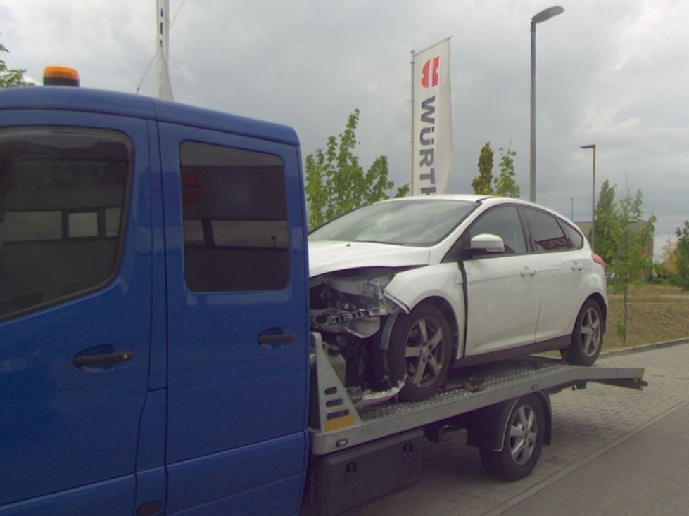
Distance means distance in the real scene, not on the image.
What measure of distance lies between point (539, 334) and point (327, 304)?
213cm

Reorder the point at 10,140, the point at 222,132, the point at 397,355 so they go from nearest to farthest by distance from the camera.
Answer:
the point at 10,140
the point at 222,132
the point at 397,355

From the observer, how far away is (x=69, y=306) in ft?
8.62

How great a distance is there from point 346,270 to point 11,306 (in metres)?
2.28

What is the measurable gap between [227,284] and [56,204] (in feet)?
4.12

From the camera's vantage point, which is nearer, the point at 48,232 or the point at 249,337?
the point at 48,232

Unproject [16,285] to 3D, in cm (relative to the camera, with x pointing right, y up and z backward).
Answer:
(-116, -9, -252)

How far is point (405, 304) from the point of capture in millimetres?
4222

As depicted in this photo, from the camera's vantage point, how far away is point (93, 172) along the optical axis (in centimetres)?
280

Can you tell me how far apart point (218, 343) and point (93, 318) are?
0.59 meters

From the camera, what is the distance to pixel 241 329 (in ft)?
10.6

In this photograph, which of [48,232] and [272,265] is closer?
[48,232]

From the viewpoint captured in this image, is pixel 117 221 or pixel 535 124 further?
pixel 535 124

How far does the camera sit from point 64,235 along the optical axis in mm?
2682

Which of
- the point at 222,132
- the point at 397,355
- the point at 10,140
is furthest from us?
the point at 397,355

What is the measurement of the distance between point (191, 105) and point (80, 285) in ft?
3.10

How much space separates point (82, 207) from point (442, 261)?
2567 mm

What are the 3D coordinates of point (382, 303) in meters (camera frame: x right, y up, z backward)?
(0.23, -0.26, -4.18)

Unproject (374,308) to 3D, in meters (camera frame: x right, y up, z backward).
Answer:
(0.17, -0.29, -4.09)

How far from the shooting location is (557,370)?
5.48m

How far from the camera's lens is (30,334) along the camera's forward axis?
2514mm

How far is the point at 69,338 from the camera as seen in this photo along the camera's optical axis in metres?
2.62

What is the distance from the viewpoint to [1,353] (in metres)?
2.44
